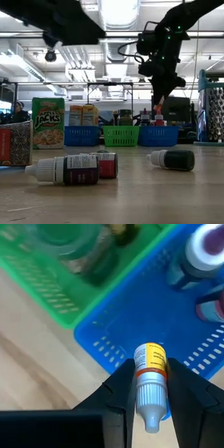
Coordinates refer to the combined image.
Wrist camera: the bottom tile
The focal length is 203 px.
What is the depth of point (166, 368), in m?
0.10
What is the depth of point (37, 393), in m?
0.24
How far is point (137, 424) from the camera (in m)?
0.24
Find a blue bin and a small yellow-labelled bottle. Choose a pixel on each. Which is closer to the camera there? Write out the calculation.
Blue bin: at (154, 323), depth: about 22.9 cm
Small yellow-labelled bottle: at (151, 376), depth: about 9.1 cm
Compare the depths: 9.1 < 22.9
Closer to the camera: small yellow-labelled bottle
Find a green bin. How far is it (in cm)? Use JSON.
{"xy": [49, 286], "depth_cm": 20.7}
